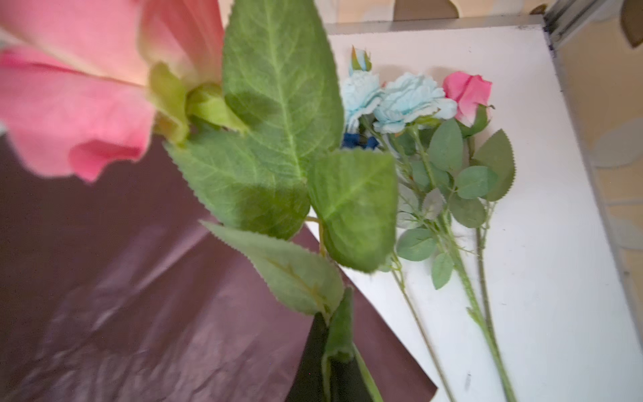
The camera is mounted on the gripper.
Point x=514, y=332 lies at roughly 22.0 cm from the camera.
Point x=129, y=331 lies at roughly 22.4 cm from the camera.
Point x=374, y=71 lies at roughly 28.9 cm from the camera.
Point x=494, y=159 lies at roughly 23.7 cm from the camera.
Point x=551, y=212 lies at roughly 24.8 cm from the camera.
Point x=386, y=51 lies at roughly 29.5 cm from the camera.
